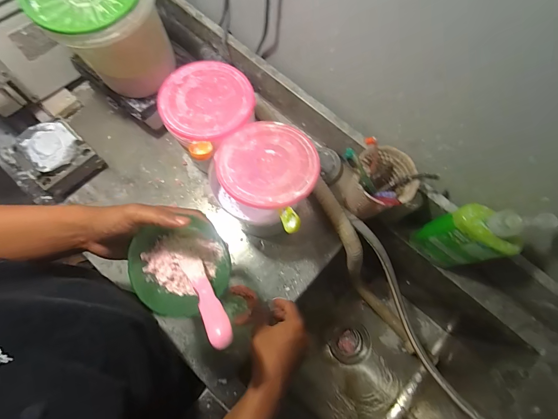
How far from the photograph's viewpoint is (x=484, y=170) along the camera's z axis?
1.473ft

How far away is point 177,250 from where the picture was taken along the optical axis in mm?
401

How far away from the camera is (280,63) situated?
583 millimetres

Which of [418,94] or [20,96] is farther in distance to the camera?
[20,96]

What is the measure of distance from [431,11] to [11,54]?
0.832 m

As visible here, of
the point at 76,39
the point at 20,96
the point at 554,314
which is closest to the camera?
the point at 76,39

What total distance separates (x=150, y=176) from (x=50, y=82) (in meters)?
0.382

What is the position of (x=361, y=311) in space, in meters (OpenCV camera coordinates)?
(0.229, 0.282, 0.829)

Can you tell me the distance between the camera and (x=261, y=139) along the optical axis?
1.587 ft

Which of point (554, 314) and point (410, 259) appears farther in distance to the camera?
point (410, 259)

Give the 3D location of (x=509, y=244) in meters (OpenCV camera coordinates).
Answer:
(0.325, 0.050, 0.423)

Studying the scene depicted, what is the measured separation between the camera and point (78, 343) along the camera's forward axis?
30.1 cm

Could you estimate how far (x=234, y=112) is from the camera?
0.495 meters

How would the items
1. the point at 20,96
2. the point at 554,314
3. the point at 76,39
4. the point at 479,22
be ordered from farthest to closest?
1. the point at 20,96
2. the point at 554,314
3. the point at 76,39
4. the point at 479,22

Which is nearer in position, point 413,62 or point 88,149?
point 413,62

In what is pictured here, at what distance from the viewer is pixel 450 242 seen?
19.25 inches

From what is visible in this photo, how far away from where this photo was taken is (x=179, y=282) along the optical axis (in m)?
0.400

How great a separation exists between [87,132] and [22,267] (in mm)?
406

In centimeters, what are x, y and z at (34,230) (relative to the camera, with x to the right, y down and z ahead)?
(-28.5, 2.4, 34.9)

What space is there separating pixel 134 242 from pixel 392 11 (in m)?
0.455

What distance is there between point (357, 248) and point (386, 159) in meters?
0.176

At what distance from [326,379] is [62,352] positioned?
66.3 cm

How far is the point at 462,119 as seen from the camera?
0.428m
